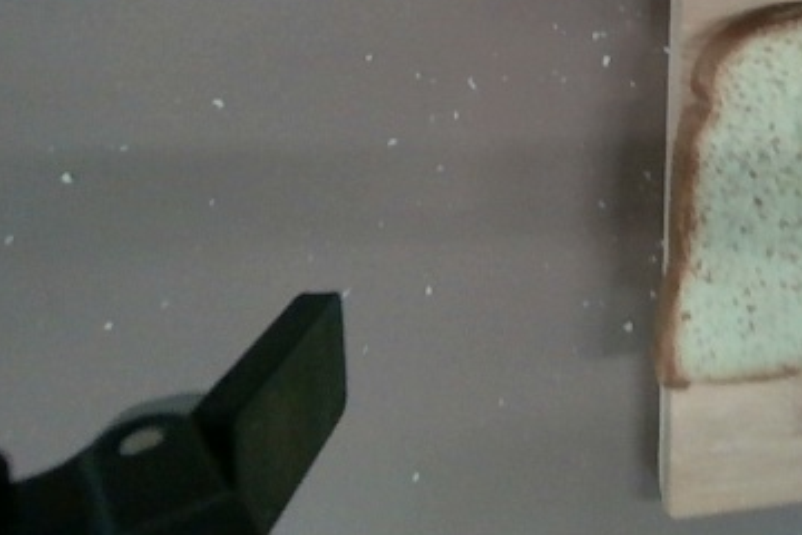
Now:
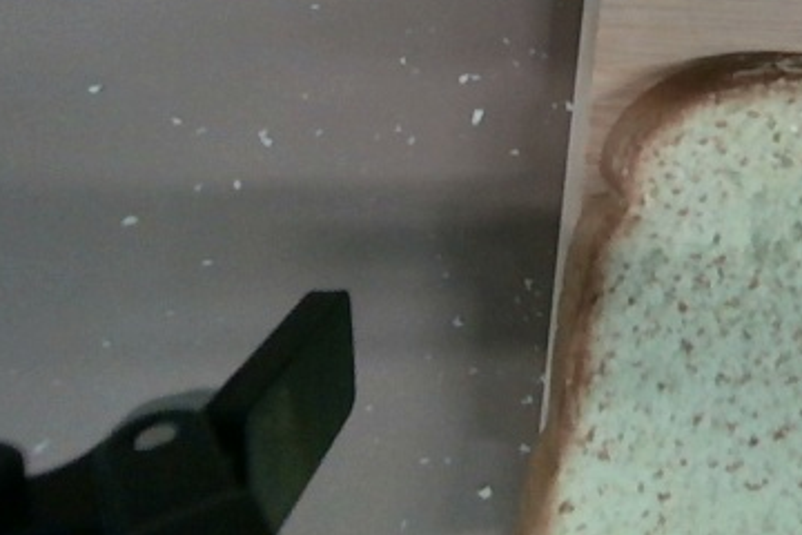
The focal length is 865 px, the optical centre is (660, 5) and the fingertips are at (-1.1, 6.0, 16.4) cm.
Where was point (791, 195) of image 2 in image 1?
out of view
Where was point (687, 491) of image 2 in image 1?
[767, 304]
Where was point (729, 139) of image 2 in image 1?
[774, 59]
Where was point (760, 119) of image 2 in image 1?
[793, 44]
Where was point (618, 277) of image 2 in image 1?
[708, 154]
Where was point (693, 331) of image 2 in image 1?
[761, 190]
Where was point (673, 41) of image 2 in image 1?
out of view
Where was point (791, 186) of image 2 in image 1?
out of view
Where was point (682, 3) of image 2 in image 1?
out of view
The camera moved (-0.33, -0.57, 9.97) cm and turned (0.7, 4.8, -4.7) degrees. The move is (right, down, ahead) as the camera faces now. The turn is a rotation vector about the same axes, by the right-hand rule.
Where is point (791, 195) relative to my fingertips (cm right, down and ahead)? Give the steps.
Same point in image 1: out of view, so can't triangulate
Depth ≈ 19.8 cm
Right of the camera = (x - centre x) * depth / focal length = (791 - 660) * 19.8 / 865 = 3.0 cm
Down from the camera = (y - centre y) * depth / focal length = (195 - 5) * 19.8 / 865 = 4.3 cm
Offset = (right, down, depth) - fingertips = (3.0, 4.3, 19.8) - (-1.1, 6.0, 16.4) = (4.1, -1.7, 3.4) cm
Is that point where the fingertips would close? no
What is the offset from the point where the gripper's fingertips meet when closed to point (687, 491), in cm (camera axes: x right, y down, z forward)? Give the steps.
Same point in image 1: (767, 304)
Lens distortion: small
Without the rotation = (767, 304) rotated by (-0.7, -4.8, 4.7) degrees = (669, 319)
Disparity in y = 319 - 491 = -172 px
Pixels from centre = 319 - 5 = 314 px
Depth = (focal length * move down - pixels from centre * move ahead) / disparity = (865 * (-0.57) - 314 * 9.97) / (-172) = (-493.05 - 3130.58) / (-172) = -3623.63 / (-172) = 21.1 cm
Right of the camera = (x - centre x) * depth / focal length = (687 - 660) * 21.1 / 865 = 0.7 cm
Down from the camera = (y - centre y) * depth / focal length = (491 - 5) * 21.1 / 865 = 11.9 cm
Offset = (right, down, depth) - fingertips = (0.7, 11.9, 21.1) - (-1.1, 6.0, 16.4) = (1.8, 5.9, 4.7) cm
Is that point where the fingertips would close? no
